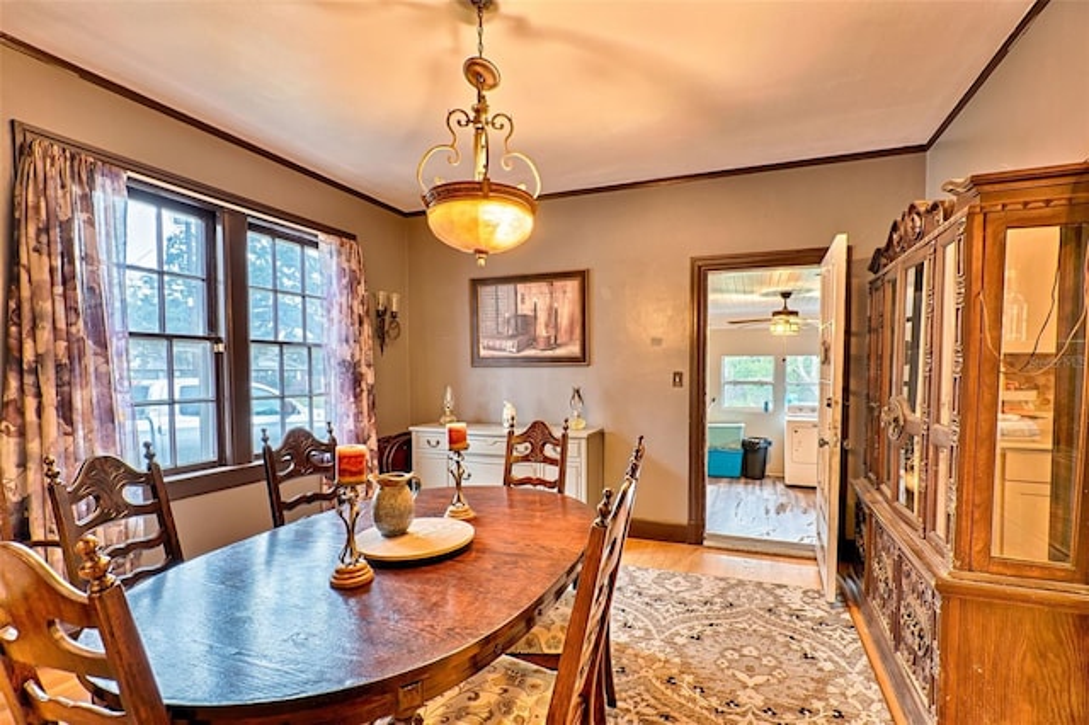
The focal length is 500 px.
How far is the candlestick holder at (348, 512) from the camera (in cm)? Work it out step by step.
Endpoints: (351, 484), (351, 590)
Actual size ≈ 29.5 cm
Size in pixels = 590 − 484 = 106 px
Depth = focal length × actual size ÷ size in pixels = 500 × 29.5 ÷ 106 = 139.2 cm
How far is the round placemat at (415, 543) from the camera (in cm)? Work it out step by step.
Endpoints: (358, 551), (474, 528)
Actual size ≈ 38.3 cm
Size in pixels = √((474 − 358)² + (551 − 528)²) = 118 px
Depth = focal length × actual size ÷ size in pixels = 500 × 38.3 ÷ 118 = 162.3 cm
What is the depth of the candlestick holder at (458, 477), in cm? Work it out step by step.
Endpoints: (460, 450), (460, 520)
Actual size ≈ 27.8 cm
Size in pixels = 520 − 450 = 70 px
Depth = focal length × actual size ÷ size in pixels = 500 × 27.8 ÷ 70 = 198.6 cm
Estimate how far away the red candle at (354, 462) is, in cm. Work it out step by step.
Endpoints: (352, 444), (352, 485)
Actual size ≈ 11.6 cm
Size in pixels = 485 − 444 = 41 px
Depth = focal length × actual size ÷ size in pixels = 500 × 11.6 ÷ 41 = 141.5 cm
